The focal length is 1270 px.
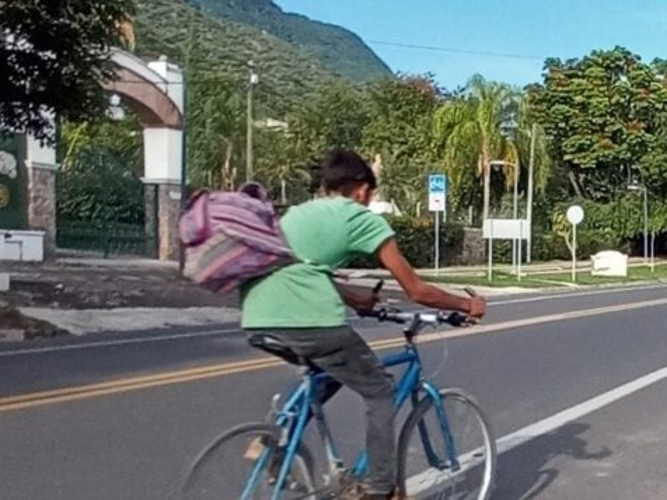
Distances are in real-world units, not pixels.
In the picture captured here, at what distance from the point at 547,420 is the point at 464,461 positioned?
3.81 metres

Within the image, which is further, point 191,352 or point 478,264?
point 478,264

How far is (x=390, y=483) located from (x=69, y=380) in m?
7.15

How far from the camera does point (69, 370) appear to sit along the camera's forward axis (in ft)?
42.8

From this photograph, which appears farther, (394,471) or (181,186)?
(181,186)

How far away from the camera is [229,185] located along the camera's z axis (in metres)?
59.3

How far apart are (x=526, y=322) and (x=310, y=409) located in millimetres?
15765

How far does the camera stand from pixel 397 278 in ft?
17.5

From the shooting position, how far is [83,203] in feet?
124

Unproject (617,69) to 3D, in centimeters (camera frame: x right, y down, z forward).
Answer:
(1434, -913, 6444)

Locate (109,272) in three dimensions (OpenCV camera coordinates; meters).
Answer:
(-5.32, 0.53, 30.27)

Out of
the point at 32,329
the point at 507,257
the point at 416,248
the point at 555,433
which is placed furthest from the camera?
the point at 507,257

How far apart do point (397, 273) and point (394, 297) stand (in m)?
21.9

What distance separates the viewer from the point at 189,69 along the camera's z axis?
214 feet

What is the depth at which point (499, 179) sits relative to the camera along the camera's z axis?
187ft

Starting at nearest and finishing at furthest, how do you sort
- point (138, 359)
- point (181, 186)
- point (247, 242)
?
point (247, 242) < point (138, 359) < point (181, 186)

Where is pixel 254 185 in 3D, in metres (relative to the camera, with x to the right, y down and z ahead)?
(-0.33, -0.27, 5.27)

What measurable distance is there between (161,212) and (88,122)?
57.1 ft

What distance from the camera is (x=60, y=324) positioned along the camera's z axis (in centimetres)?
1957

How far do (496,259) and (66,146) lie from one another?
19251 millimetres

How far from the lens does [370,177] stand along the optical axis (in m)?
5.30

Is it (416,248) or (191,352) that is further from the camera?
(416,248)

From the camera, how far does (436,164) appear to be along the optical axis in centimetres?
5623
